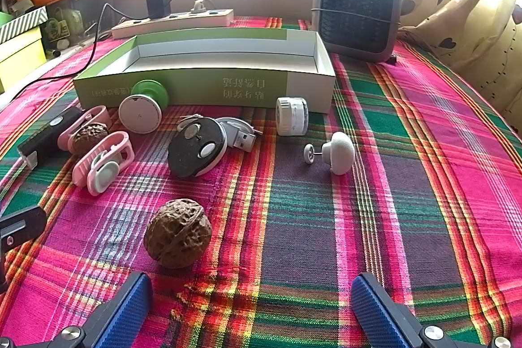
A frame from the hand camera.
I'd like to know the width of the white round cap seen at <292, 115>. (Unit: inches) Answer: Somewhere near 0.9 in.
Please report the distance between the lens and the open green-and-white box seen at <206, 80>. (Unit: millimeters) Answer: About 202 mm from the camera.
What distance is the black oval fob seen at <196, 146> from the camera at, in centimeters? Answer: 15.8 cm.
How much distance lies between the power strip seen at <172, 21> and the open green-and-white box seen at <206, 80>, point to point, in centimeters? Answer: Best guess: 36.4 cm.
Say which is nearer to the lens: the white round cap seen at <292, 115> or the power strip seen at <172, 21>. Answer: The white round cap, I think.
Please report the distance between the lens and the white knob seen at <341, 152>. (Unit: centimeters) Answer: It's 15.1 cm away.
